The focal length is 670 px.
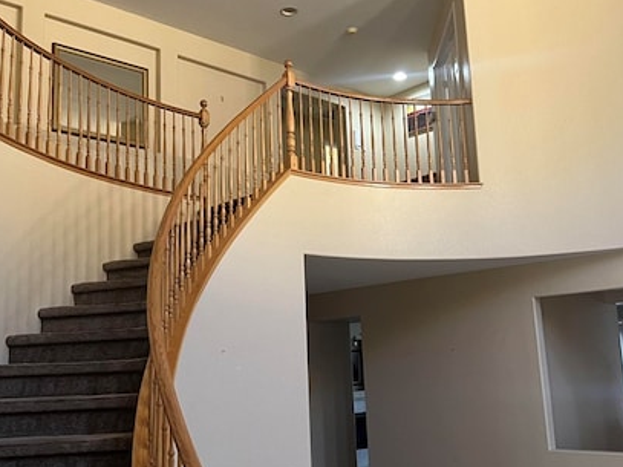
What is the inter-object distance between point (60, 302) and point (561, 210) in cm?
402

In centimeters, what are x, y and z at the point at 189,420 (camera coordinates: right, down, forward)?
(-76, 116, 418)

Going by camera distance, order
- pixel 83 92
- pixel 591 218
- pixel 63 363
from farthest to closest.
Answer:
pixel 83 92
pixel 591 218
pixel 63 363

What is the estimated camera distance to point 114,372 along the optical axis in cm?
393

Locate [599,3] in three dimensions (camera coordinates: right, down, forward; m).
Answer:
(2.41, -1.92, 5.62)

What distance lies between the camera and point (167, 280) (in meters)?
4.04

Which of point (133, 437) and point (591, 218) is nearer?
point (133, 437)

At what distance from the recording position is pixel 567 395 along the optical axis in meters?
6.29

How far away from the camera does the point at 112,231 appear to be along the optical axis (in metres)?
5.65

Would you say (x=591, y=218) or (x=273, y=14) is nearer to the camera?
(x=591, y=218)

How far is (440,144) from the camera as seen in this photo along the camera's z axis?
600 centimetres

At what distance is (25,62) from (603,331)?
6.28m

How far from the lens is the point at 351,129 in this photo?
18.0 feet

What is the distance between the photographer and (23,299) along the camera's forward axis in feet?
15.6

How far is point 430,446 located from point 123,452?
12.9ft

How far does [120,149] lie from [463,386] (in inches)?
158

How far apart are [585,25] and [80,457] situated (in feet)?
16.6

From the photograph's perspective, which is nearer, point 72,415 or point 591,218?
point 72,415

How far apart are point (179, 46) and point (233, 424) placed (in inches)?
186

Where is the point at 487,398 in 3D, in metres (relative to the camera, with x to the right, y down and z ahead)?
(1.62, 1.52, 6.21)

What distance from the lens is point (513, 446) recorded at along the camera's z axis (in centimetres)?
598

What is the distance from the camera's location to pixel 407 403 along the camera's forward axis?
682cm

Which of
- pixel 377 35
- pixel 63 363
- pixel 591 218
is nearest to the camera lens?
pixel 63 363
